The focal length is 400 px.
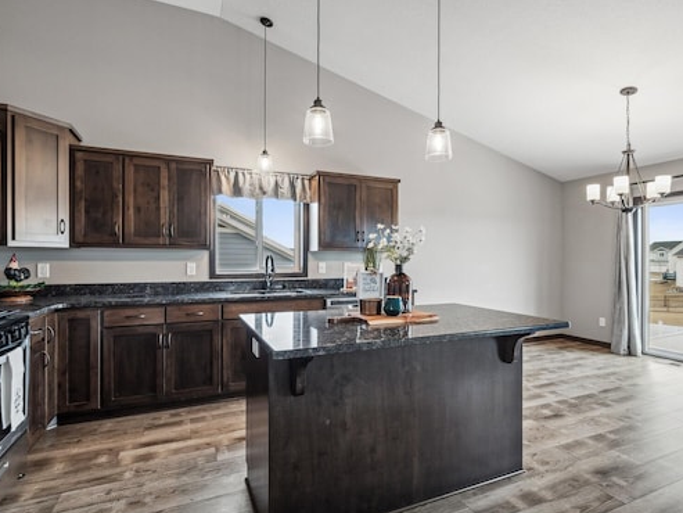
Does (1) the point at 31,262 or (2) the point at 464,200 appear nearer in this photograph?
(1) the point at 31,262

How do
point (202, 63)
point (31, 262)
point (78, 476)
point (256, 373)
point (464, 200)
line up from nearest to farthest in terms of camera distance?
point (256, 373) < point (78, 476) < point (31, 262) < point (202, 63) < point (464, 200)

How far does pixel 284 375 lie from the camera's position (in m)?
1.77

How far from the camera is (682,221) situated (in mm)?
4889

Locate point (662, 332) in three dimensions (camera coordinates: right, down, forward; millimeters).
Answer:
(4265, 1002, 5090)

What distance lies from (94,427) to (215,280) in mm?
1602

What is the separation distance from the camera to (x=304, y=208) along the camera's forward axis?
463cm

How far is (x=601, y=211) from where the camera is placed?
558 centimetres

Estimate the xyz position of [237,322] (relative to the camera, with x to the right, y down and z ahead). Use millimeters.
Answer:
(-936, 599, 3636)

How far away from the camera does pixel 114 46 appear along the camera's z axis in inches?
153

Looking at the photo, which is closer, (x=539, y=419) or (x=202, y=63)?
(x=539, y=419)

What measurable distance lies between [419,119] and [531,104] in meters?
1.40

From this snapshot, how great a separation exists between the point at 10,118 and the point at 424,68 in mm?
3646

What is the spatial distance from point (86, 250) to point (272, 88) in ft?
8.23

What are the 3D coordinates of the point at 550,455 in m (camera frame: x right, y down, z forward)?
(1.38, 1.31, 2.55)

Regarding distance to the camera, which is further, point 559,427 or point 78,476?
point 559,427

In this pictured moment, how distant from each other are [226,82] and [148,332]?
2671mm

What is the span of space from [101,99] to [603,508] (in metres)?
4.90

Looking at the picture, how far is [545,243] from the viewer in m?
6.07

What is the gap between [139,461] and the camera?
2.61 meters

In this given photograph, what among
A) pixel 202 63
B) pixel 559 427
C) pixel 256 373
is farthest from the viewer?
pixel 202 63

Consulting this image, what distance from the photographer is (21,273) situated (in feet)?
10.8

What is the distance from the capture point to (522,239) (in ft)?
19.4
